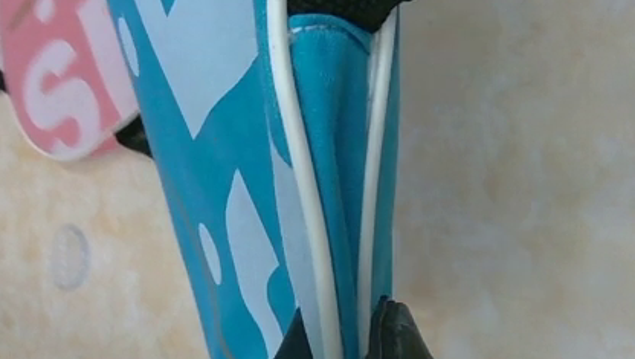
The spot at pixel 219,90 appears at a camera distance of 16.3 centimeters.
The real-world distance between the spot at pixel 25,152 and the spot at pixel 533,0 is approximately 45.3 centimeters.
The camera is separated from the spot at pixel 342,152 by 9.7 centimeters.
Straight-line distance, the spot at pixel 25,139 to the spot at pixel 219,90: 48.6 centimeters.
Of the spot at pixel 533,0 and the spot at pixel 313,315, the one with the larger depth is the spot at pixel 533,0.
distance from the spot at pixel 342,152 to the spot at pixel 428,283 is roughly 25.1 centimeters
